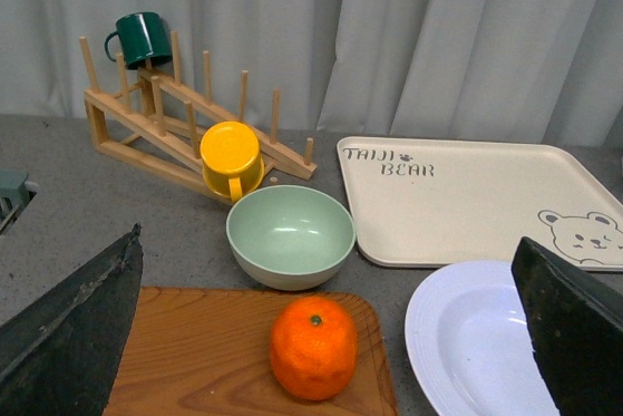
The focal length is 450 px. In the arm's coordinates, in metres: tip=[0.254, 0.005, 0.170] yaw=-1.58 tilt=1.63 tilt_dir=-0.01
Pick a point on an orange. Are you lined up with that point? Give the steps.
Orange: pixel (313, 347)
Where the gripper would land if it went straight down: below the image
Offset right in the image ≈ 0.019 m
Offset up in the image ≈ 0.152 m
Image right, in the arm's axes = (cos(yaw), sin(yaw)) = (cos(-1.58), sin(-1.58)) = (-0.009, -1.000)
Image up, in the arm's axes = (-sin(yaw), cos(yaw)) = (1.000, -0.009)
Move = offset right × image right + offset up × image up = 0.019 × (-0.009, -1.000) + 0.152 × (1.000, -0.009) = (0.152, -0.020) m
New position = tip + move = (0.254, 0.005) + (0.152, -0.020) = (0.406, -0.015) m
Length of the move = √(0.152² + (-0.020)²) = 0.153 m
Lined up (within 0.02 m)? 0.153 ≥ 0.02, so no
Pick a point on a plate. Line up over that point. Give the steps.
Plate: pixel (473, 351)
Where the gripper would land if it went straight down: below the image
Offset right in the image ≈ 0.175 m
Offset up in the image ≈ 0.210 m
Image right, in the arm's axes = (cos(yaw), sin(yaw)) = (cos(-1.58), sin(-1.58)) = (-0.009, -1.000)
Image up, in the arm's axes = (-sin(yaw), cos(yaw)) = (1.000, -0.009)
Move = offset right × image right + offset up × image up = 0.175 × (-0.009, -1.000) + 0.210 × (1.000, -0.009) = (0.208, -0.177) m
New position = tip + move = (0.254, 0.005) + (0.208, -0.177) = (0.462, -0.172) m
Length of the move = √(0.208² + (-0.177)²) = 0.273 m
Lined up before moving (within 0.02 m)? 0.273 ≥ 0.02, so no
